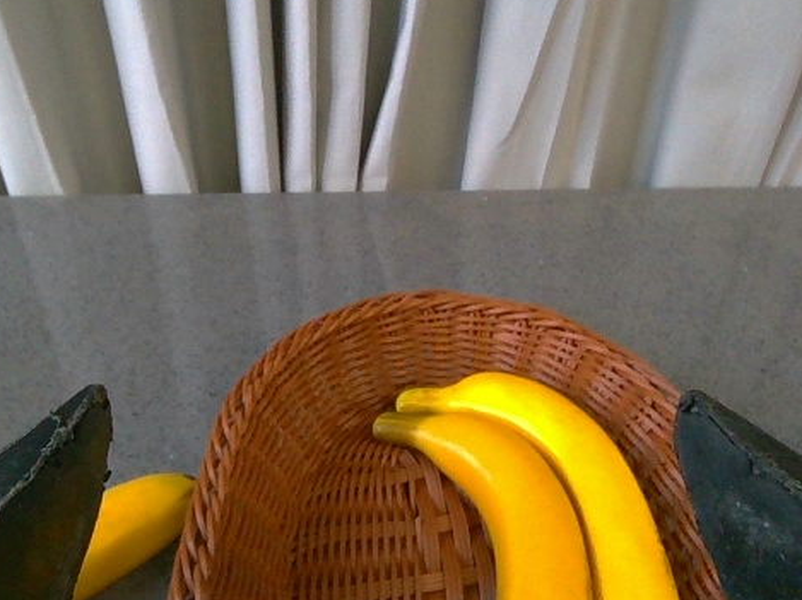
> you need to point at the banana at pixel (544,576) - up or down in your camera picture?
Down.
> Break down the path from the hand to the wicker basket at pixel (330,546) into its three gripper-frame parts. (Unit: cm)
The wicker basket is 1.1 cm to the left, 22.0 cm down and 14.1 cm forward.
> With 16 cm more along my pointing direction, would I still be short of the banana at pixel (544,576)?
No
> Lateral shift needed to align the end effector with the banana at pixel (544,576), in cm?
7.5 cm to the right or so.
